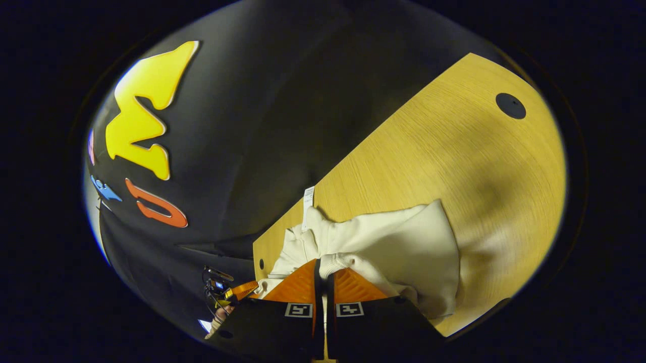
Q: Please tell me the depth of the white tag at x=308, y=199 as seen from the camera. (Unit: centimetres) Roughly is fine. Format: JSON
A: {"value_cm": 39}
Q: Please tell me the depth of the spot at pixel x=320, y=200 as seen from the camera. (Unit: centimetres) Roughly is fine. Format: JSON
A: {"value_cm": 36}
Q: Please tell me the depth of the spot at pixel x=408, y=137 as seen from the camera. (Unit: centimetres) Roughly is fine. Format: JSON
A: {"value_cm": 22}
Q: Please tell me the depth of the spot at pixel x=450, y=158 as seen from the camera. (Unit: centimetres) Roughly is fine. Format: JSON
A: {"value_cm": 16}
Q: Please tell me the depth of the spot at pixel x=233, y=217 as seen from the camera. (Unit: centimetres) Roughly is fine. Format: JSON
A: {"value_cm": 46}
